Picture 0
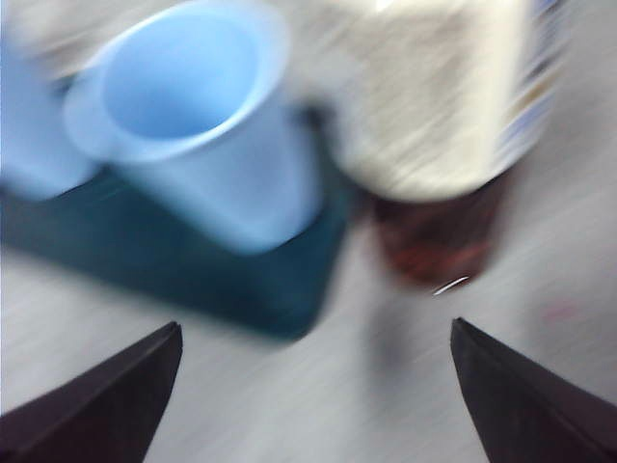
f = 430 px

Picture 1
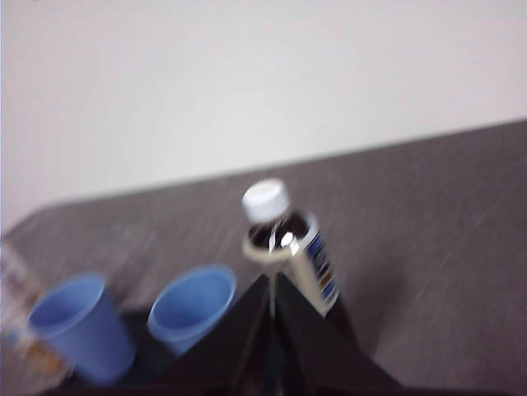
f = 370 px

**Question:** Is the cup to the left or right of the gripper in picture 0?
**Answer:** left

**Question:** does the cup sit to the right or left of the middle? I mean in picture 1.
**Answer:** left

